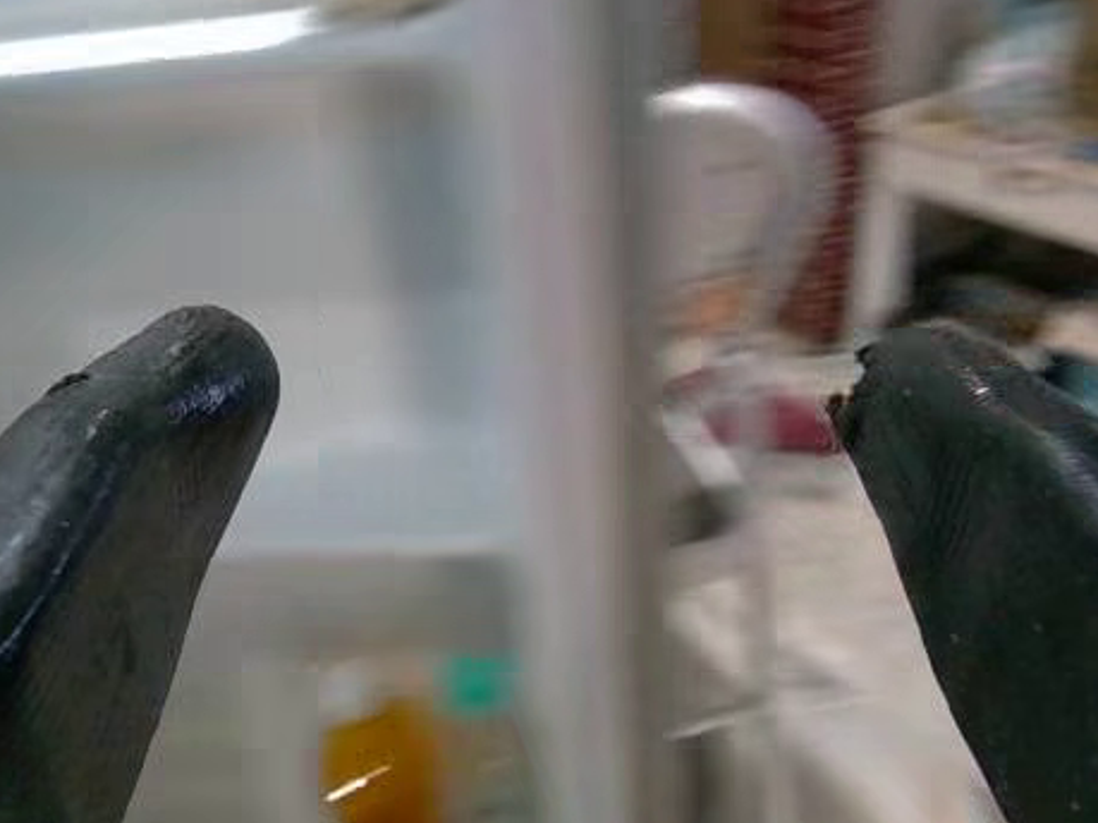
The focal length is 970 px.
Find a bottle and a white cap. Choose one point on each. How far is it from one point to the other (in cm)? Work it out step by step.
Bottle: at (379, 759), depth ≈ 47.2 cm
White cap: at (345, 692), depth ≈ 47.0 cm
Gap in the image plane ≈ 3.8 cm
Depth gap = 47.2 − 47.0 = 0.2 cm
Total distance = √(gap in the image plane² + depth gap²) = √(3.8² + 0.2²) = 3.8 cm
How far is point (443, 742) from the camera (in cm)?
45.6
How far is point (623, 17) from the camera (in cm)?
32.7
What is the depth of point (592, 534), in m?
0.392
